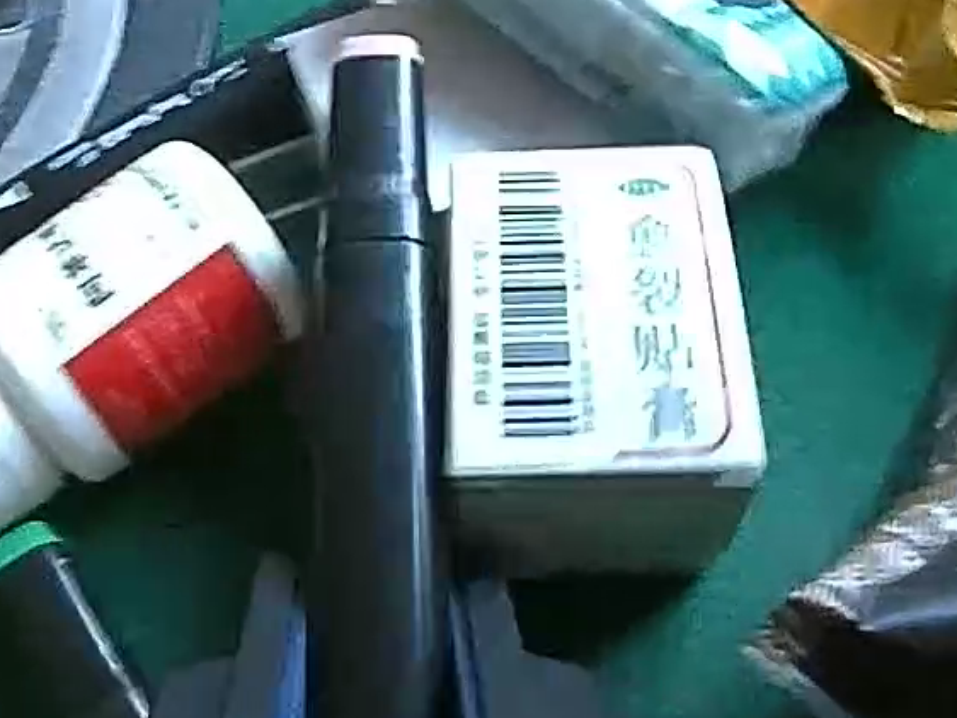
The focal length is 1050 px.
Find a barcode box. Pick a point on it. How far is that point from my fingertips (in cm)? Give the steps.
Where the fingertips would meet: at (378, 581), depth: about 13.1 cm
Barcode box: at (605, 402), depth: about 11.1 cm
Ahead = object depth - fingertip depth = 11.1 - 13.1 = -2.0 cm
Right of the fingertips: about 2.4 cm
Down from the fingertips: about -2.5 cm
Straight-line distance = sqrt(ahead^2 + right^2 + down^2) = sqrt((-2.0)^2 + 2.4^2 + (-2.5)^2) = 4.0 cm
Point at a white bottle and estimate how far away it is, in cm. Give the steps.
Position in the image: (150, 295)
Edges: (15, 244), (158, 439)
Span in the image = sqrt((158 - 15)^2 + (439 - 244)^2) = 242 px
Actual span: about 3.2 cm
Distance = focal length * actual span / span in the image = 1050 * 3.2 / 242 = 13.9 cm
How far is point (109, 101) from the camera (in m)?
0.195
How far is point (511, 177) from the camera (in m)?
0.128
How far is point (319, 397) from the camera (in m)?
0.115
